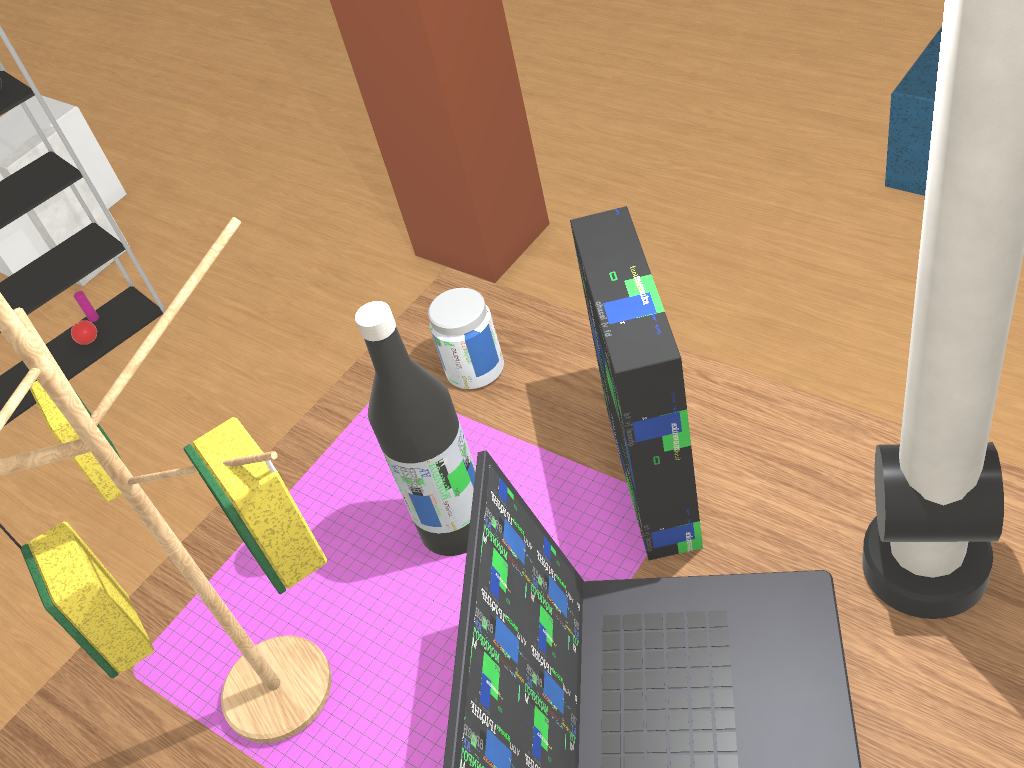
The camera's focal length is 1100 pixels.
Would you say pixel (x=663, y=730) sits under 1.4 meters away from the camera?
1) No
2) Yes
2
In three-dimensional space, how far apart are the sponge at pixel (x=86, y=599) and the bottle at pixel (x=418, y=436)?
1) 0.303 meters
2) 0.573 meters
1
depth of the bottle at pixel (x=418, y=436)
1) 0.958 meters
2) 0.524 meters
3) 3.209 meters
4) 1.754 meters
1
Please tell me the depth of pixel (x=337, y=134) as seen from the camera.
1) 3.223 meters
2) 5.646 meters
1
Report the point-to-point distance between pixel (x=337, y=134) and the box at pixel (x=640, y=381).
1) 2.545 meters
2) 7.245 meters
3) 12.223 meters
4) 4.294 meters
1
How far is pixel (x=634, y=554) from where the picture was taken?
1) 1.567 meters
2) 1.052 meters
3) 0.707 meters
2
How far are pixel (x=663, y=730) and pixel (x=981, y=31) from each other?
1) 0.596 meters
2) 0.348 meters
1
